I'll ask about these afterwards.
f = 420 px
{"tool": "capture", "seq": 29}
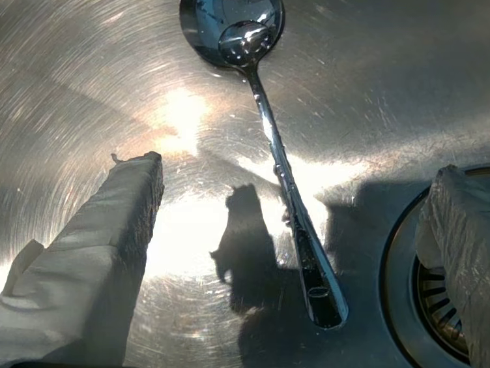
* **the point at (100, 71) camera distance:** 24.8 centimetres
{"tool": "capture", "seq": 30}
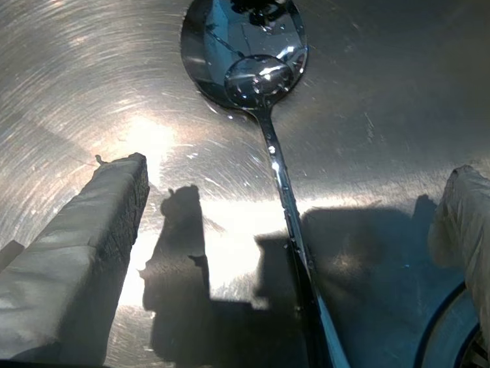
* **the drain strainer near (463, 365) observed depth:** 17.2 centimetres
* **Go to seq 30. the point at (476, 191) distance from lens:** 10.9 centimetres
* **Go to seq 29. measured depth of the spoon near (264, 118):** 23.5 centimetres
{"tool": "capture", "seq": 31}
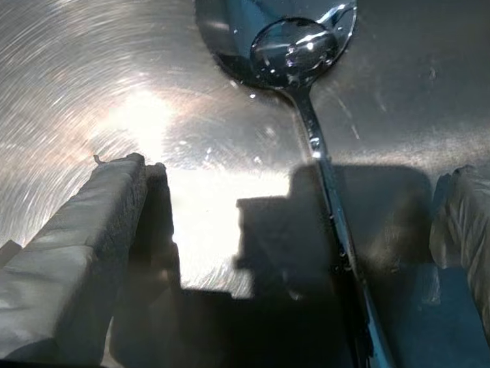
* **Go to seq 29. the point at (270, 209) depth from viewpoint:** 23.5 centimetres
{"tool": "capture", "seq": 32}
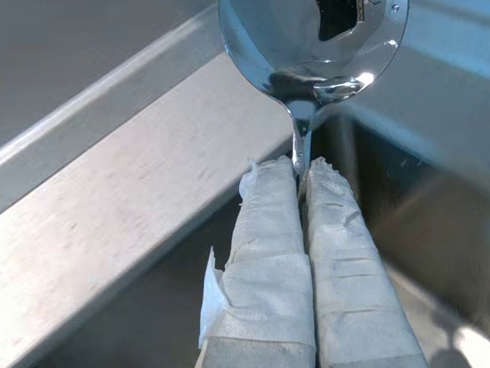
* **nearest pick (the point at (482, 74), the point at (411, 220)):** the point at (482, 74)
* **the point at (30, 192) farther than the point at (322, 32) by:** 29.9 centimetres
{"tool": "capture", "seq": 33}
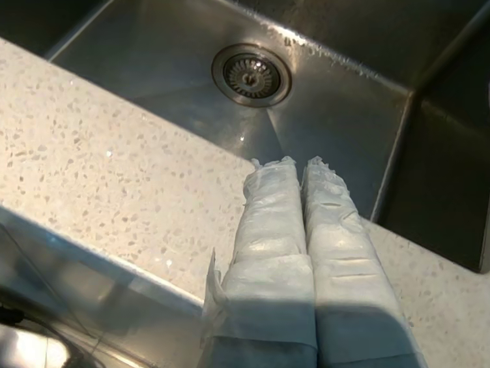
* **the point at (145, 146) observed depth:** 26.7 centimetres
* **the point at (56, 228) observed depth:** 23.3 centimetres
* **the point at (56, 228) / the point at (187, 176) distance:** 8.0 centimetres
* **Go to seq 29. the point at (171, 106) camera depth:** 24.2 centimetres
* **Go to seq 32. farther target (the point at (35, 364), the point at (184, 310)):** the point at (184, 310)
